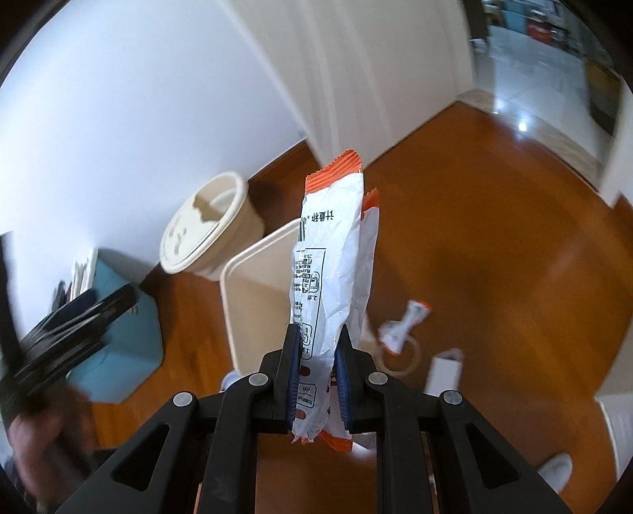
(1) Need depth of the spot at pixel (180, 276) from the camera. In millimetres, please.
Solution: 896mm
(2) At which pixel can you see a crumpled wrapper, and how far away, in millimetres? If something is missing from the image, reply 'n/a'.
Solution: (405, 324), 481mm
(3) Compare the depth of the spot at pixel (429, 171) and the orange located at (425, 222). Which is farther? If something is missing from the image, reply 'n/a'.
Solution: n/a
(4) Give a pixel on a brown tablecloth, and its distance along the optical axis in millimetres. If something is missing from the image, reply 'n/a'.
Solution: n/a
(5) depth from camera for the spot at pixel (271, 241)
In millimetres, please.
Solution: 418mm
